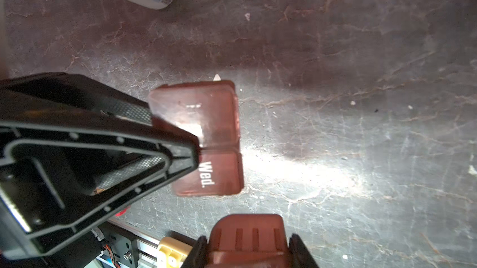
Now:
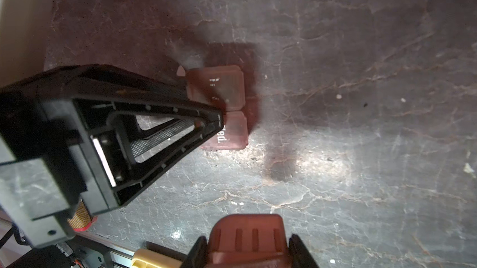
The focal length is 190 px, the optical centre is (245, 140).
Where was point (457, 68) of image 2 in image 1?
[457, 80]
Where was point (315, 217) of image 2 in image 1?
[329, 213]
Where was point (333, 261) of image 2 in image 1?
[345, 256]
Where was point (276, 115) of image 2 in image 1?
[296, 117]
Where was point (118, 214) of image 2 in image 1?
[148, 203]
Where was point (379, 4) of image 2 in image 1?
[387, 28]
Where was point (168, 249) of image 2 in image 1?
[191, 239]
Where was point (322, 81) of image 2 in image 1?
[338, 89]
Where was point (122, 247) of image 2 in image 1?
[148, 235]
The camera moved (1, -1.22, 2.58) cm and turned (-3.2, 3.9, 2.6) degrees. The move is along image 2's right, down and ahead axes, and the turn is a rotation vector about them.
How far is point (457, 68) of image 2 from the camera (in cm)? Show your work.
Same point in image 1: (457, 80)
Lens distortion: small
Without the rotation = (457, 80) rotated by (3.2, -3.9, -2.6) degrees = (431, 64)
Disparity in x = 431 - 457 = -26 px
Pixels from centre = 431 - 245 = 186 px
Depth = (focal length * move right - pixels from centre * move ahead) / disparity = (190 * 1 - 186 * 2.58) / (-26) = (190 - 479.88) / (-26) = -289.88 / (-26) = 11.1 cm
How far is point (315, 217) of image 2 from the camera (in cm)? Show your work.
Same point in image 1: (329, 213)
Lens distortion: small
Without the rotation = (329, 213) rotated by (3.2, -3.9, -2.6) degrees = (315, 196)
Disparity in y = 196 - 217 = -21 px
Pixels from centre = 196 - 140 = 56 px
Depth = (focal length * move down - pixels from centre * move ahead) / disparity = (190 * (-1.22) - 56 * 2.58) / (-21) = (-231.8 - 144.48) / (-21) = -376.28 / (-21) = 17.9 cm
